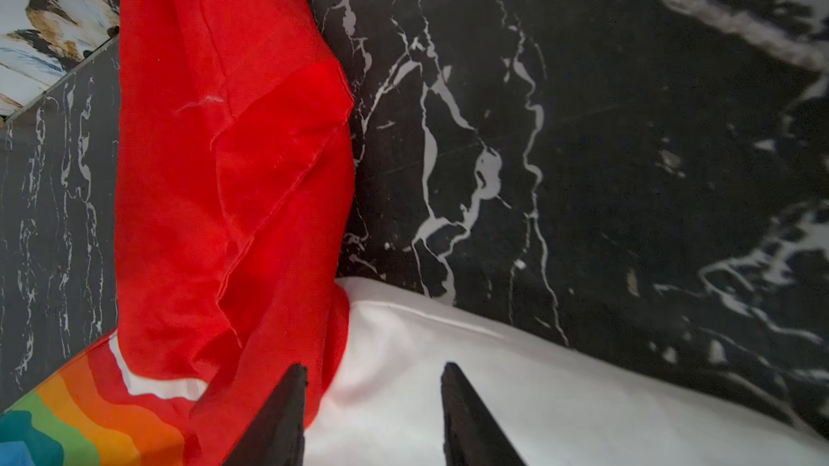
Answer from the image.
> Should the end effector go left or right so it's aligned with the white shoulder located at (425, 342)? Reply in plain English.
Right, as far as I can tell.
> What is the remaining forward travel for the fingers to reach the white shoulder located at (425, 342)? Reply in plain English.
3.6 centimetres ahead.
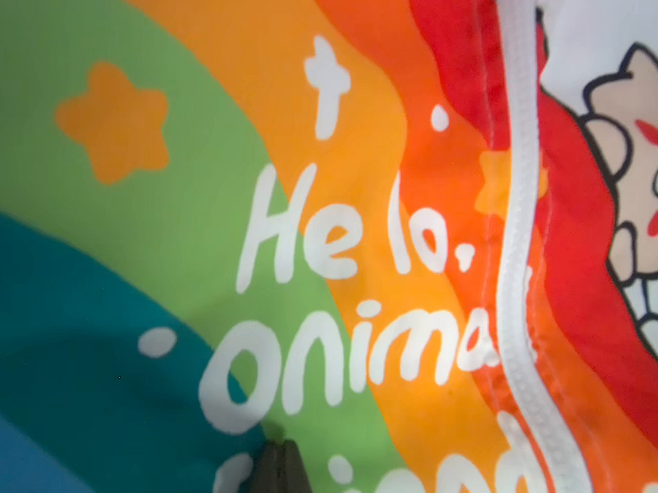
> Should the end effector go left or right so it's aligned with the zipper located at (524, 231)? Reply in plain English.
Right, as far as I can tell.
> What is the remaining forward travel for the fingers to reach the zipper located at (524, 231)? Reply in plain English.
4.0 centimetres ahead.
